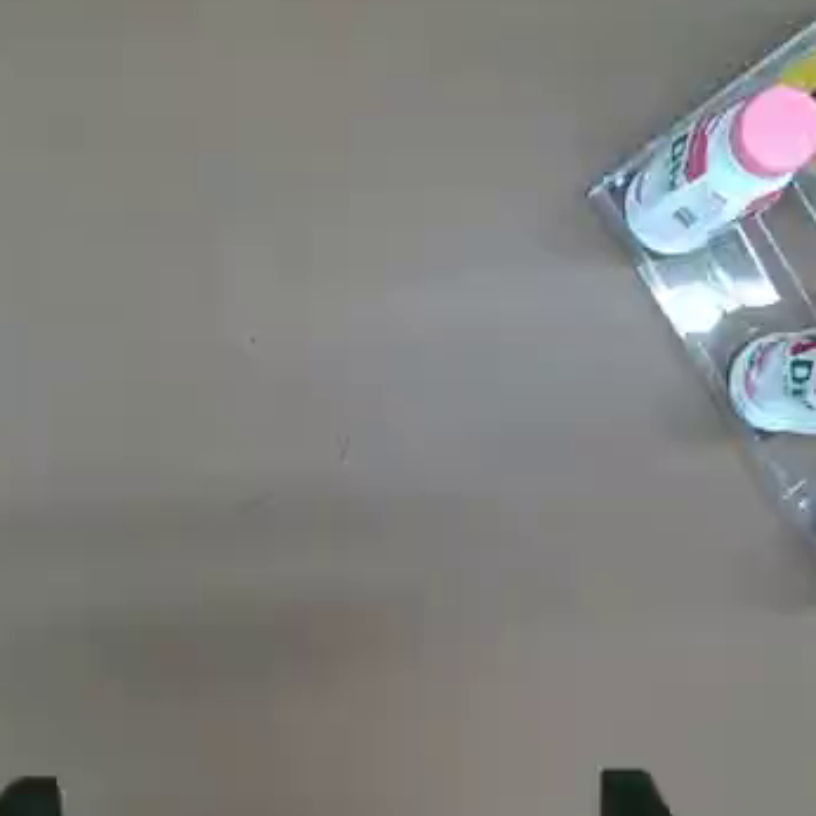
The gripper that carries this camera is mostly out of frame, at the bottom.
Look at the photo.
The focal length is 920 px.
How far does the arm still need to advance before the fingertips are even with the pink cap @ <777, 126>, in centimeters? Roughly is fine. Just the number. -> 28
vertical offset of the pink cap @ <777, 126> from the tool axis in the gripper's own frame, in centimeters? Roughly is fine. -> up: 18
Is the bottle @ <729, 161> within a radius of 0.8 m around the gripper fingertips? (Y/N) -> Y.
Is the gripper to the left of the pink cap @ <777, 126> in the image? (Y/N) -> Y.
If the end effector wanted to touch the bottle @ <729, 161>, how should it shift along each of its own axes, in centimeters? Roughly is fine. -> right: 17; up: 16; forward: 31
